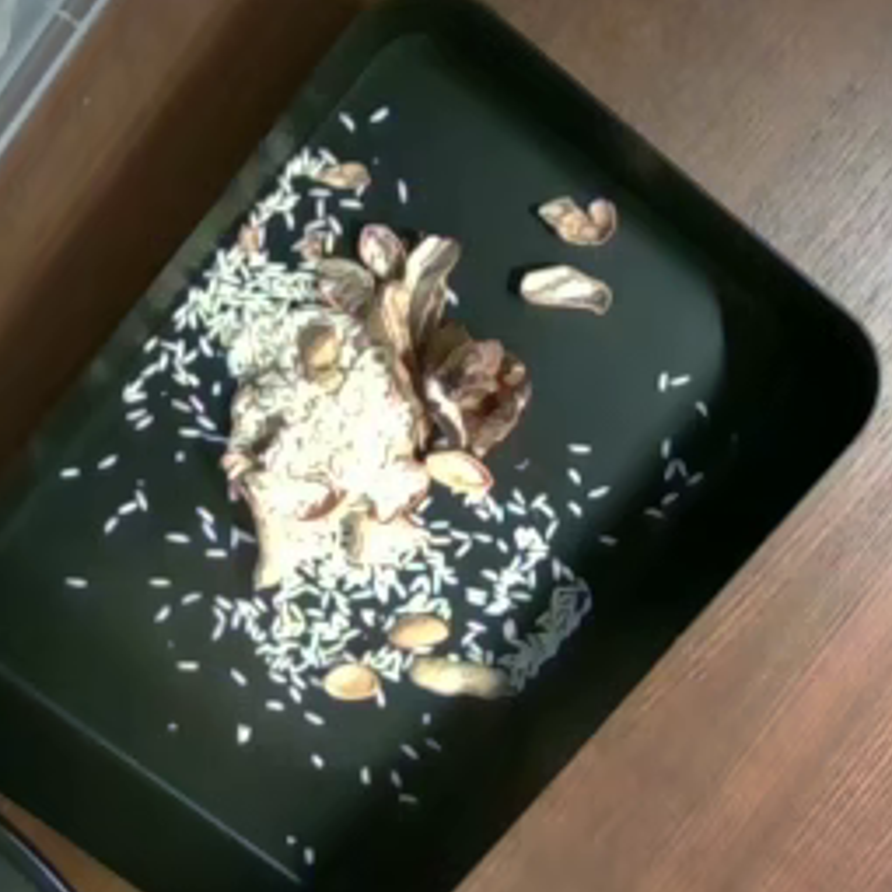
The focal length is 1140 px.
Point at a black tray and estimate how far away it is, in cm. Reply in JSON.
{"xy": [33, 676], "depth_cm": 37.7}
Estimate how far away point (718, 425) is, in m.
0.37
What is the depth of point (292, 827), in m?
0.39
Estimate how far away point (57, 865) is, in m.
0.39
